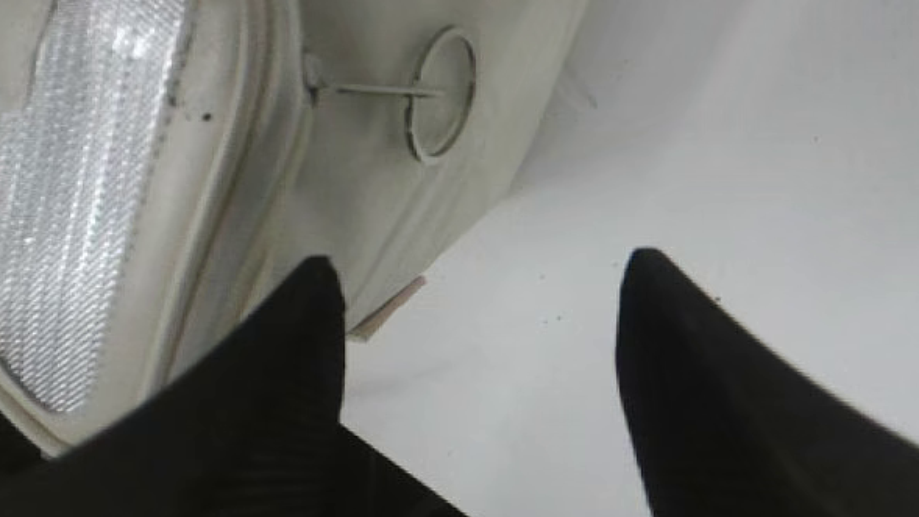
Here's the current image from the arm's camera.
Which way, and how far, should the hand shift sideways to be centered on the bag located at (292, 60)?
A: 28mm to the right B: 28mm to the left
B

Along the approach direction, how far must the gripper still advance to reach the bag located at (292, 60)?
10mm

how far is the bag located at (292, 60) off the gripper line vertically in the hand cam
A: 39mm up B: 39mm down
A

